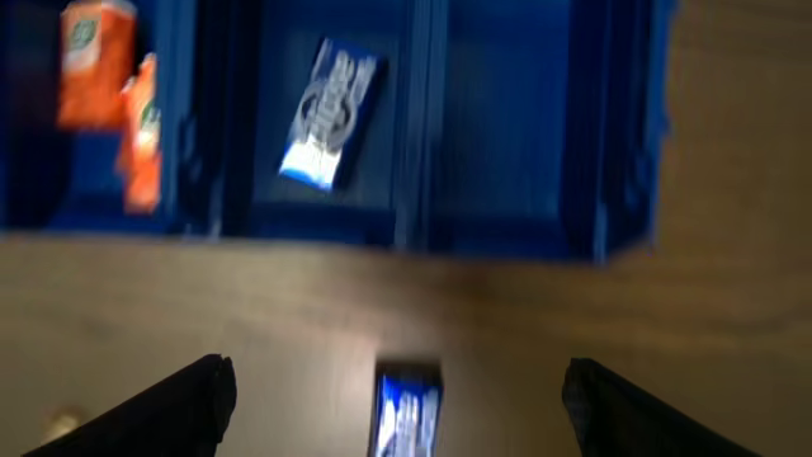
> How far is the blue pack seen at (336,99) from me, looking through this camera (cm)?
21.7 cm
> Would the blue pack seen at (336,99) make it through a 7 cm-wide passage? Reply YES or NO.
YES
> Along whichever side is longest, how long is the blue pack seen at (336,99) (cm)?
7.6 cm
